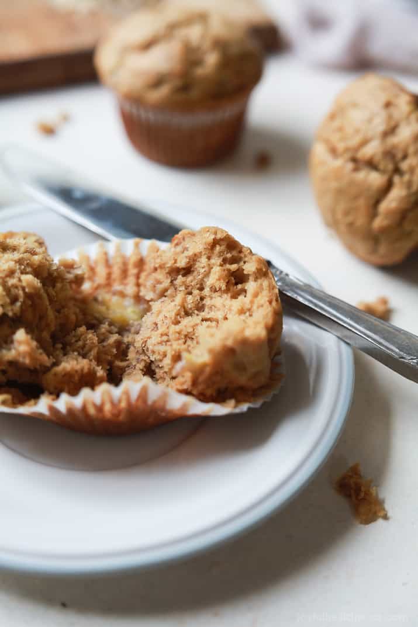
Distance of the paper muffin liner at (185, 131) from the lens (inches)?
16.3 inches.
From where this photo was taken, how far away is the white paper liner at (184, 117) (inches)?
16.0 inches.
Which sits closer to the camera, the muffin at (180, 80) or the spot at pixel (56, 2), in this frame?
The muffin at (180, 80).
How far does the crumb on table at (361, 495) lie from the point of view of this shot (inches)?
11.7 inches.
How far is the crumb on table at (361, 495) to the muffin at (180, 80) (inches)?
7.5 inches.
I'm trying to tell which is farther from the camera, the spot at pixel (376, 60) or the spot at pixel (382, 103).
The spot at pixel (376, 60).
what's the real distance the white paper liner at (184, 117) to the spot at pixel (56, 2)
Report lengths in inches.
5.8 inches.
